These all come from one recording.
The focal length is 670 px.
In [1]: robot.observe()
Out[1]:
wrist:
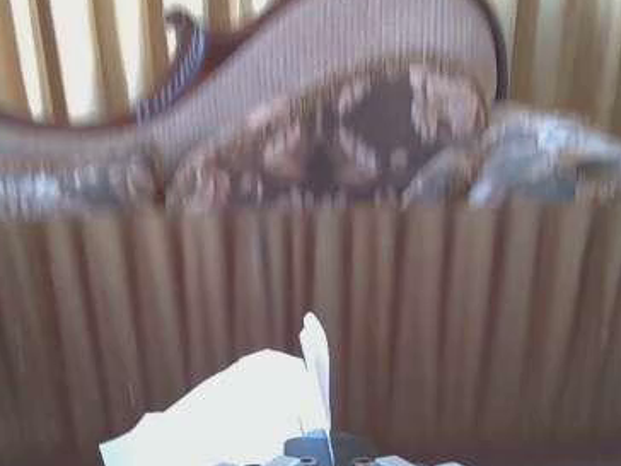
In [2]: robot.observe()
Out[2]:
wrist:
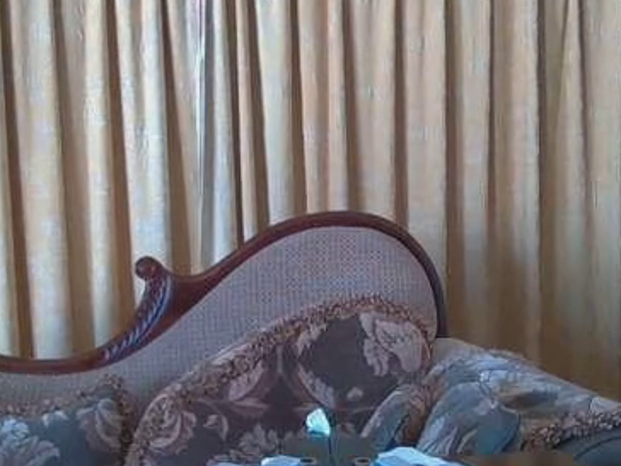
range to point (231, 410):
1.50 m.
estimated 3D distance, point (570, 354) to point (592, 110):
0.92 m.
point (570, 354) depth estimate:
2.56 m.
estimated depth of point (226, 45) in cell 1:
1.71 m.
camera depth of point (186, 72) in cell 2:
2.32 m.
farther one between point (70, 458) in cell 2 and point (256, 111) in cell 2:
Point (256, 111) in cell 2.
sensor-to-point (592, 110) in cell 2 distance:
2.57 m.
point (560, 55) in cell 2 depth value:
2.57 m.
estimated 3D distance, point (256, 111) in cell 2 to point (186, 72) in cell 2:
0.27 m.
